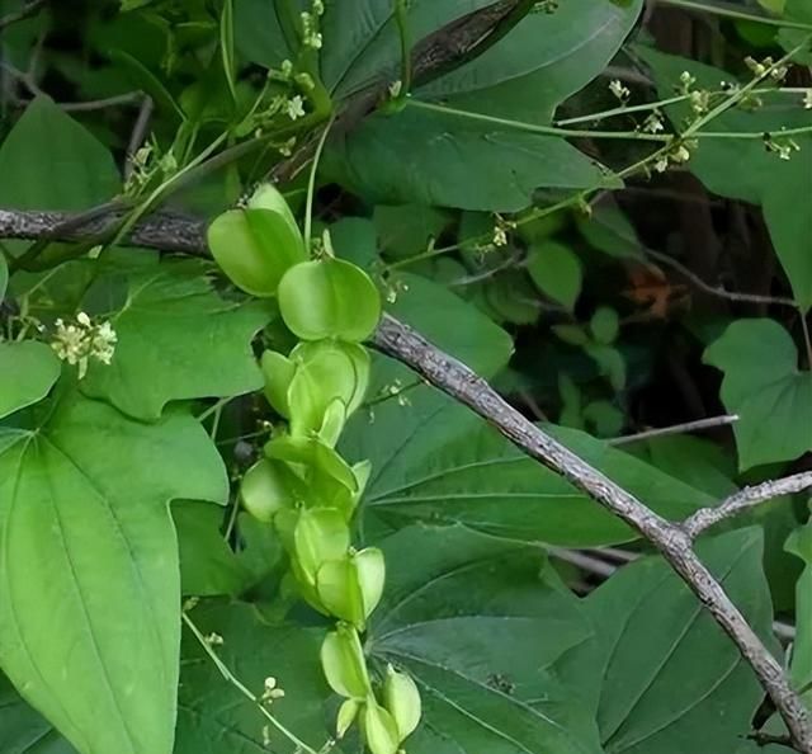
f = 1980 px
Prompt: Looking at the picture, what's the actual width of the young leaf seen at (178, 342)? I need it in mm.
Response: ~43 mm

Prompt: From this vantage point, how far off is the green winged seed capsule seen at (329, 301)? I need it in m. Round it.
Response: ~0.42 m

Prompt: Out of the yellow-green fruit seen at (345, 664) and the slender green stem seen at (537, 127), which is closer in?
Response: the yellow-green fruit

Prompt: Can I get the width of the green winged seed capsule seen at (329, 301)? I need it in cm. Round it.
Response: ~2 cm

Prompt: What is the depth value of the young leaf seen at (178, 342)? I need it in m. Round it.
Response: ~0.44 m

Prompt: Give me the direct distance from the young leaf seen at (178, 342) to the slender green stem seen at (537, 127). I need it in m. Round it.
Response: ~0.12 m

